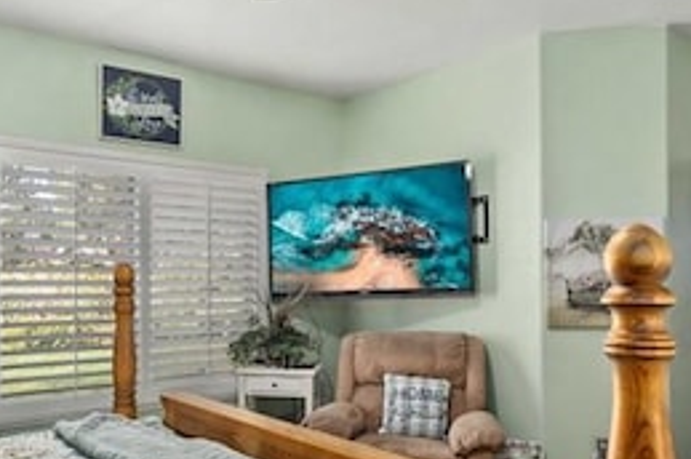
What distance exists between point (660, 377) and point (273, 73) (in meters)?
3.71

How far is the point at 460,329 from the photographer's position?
4316mm

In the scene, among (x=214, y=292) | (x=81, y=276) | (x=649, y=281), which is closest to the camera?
(x=649, y=281)

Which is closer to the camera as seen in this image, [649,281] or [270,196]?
[649,281]

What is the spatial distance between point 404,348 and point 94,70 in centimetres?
243

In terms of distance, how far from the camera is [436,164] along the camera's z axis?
4.37m

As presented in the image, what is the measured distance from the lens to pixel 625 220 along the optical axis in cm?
400

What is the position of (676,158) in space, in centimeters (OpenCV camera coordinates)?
(178, -36, 401)

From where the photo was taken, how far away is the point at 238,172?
14.7 ft

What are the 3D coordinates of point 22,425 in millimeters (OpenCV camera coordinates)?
(-1729, 1048, 3316)

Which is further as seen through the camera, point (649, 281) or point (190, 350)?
point (190, 350)

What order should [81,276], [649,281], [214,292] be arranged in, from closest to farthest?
[649,281], [81,276], [214,292]

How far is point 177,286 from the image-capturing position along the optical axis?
411 cm

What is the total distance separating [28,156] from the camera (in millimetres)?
3497

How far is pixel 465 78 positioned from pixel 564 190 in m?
0.96

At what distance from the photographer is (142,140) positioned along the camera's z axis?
3.99 m

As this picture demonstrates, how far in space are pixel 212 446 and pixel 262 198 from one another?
9.63 feet

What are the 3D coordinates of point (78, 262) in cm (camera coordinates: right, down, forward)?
(-153, 20, 366)

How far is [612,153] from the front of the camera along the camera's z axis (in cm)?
399

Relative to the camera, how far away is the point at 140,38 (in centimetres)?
373

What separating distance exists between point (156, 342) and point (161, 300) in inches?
10.4

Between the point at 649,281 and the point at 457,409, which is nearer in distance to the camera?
the point at 649,281

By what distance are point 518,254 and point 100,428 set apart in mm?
2752
